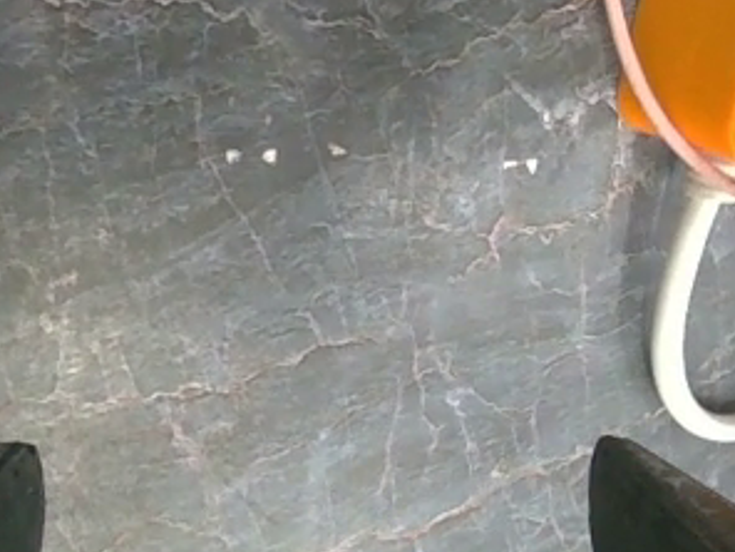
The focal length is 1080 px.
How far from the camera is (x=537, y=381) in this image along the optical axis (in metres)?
0.25

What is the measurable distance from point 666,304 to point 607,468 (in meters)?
0.12

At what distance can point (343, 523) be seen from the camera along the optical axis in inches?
9.15

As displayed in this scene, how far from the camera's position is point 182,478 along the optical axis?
205 millimetres

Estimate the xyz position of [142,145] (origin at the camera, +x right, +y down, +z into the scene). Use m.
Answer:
(-0.037, -0.021, 0.176)

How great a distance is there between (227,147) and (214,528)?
79 mm

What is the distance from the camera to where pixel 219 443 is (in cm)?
20.6

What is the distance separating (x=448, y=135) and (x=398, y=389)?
2.14 inches

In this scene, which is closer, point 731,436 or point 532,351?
point 532,351

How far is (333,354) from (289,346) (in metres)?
0.01

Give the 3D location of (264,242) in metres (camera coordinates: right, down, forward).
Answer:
(-0.019, -0.006, 0.196)

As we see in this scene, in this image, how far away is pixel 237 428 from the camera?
0.21 m

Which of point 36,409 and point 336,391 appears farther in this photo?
point 336,391

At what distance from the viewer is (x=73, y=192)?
173 millimetres

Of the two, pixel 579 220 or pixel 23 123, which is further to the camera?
pixel 579 220

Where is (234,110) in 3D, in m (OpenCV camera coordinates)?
(-0.023, -0.028, 0.183)

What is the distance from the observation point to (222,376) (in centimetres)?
20.1

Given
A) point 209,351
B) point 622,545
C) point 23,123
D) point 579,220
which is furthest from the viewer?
point 579,220

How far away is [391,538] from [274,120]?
0.10 metres

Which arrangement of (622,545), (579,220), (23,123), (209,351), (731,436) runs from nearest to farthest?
(622,545) < (23,123) < (209,351) < (579,220) < (731,436)

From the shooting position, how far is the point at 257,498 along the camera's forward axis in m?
0.22

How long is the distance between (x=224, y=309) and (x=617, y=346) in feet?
0.35

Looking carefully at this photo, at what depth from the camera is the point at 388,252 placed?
0.695ft
